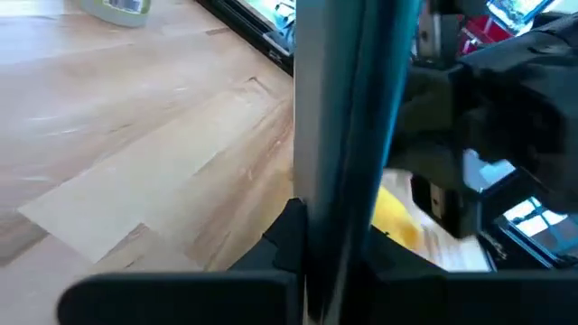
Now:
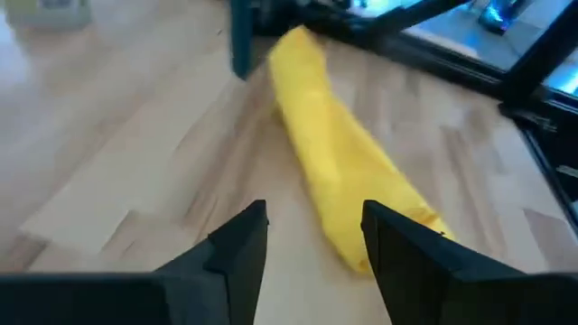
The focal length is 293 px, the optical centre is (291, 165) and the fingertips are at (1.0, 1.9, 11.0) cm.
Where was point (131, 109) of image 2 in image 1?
[160, 121]
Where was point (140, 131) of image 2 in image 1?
[164, 145]
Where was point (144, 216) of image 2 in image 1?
[152, 233]
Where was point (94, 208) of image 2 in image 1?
[103, 210]
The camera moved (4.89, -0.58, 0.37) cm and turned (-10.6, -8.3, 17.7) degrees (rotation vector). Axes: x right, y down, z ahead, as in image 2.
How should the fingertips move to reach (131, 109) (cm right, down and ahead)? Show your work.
Same point in image 1: (160, 121)
Lens distortion: small
Without the rotation = (160, 121) rotated by (10.6, 8.3, -17.7) degrees = (189, 104)
Parallax in x = 189 - 131 = 58 px
Pixels from centre = 189 - 291 = -102 px
Depth = (focal length * move right - pixels from centre * move ahead) / parallax = (293 * 4.89 - (-102) * 0.37) / 58 = (1432.77 - (-37.74)) / 58 = 1470.51 / 58 = 25.4 cm
Right of the camera = (x - centre x) * depth / focal length = (131 - 291) * 25.4 / 293 = -13.9 cm
Down from the camera = (y - centre y) * depth / focal length = (109 - 165) * 25.4 / 293 = -4.9 cm
From the fingertips = (right, down, depth) - fingertips = (-13.9, -4.9, 25.4) - (1.0, 1.9, 11.0) = (-14.9, -6.8, 14.4) cm
If I closed now, would that point be between the fingertips? no
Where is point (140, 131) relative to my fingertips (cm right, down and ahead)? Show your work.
Same point in image 1: (164, 145)
Lens distortion: small
Without the rotation = (164, 145) rotated by (10.6, 8.3, -17.7) degrees = (201, 125)
Parallax in x = 201 - 140 = 61 px
Pixels from centre = 201 - 291 = -90 px
Depth = (focal length * move right - pixels from centre * move ahead) / parallax = (293 * 4.89 - (-90) * 0.37) / 61 = (1432.77 - (-33.3)) / 61 = 1466.07 / 61 = 24.0 cm
Right of the camera = (x - centre x) * depth / focal length = (140 - 291) * 24.0 / 293 = -12.4 cm
Down from the camera = (y - centre y) * depth / focal length = (131 - 165) * 24.0 / 293 = -2.8 cm
From the fingertips = (right, down, depth) - fingertips = (-12.4, -2.8, 24.0) - (1.0, 1.9, 11.0) = (-13.4, -4.7, 13.0) cm
If I closed now, would that point be between the fingertips? no
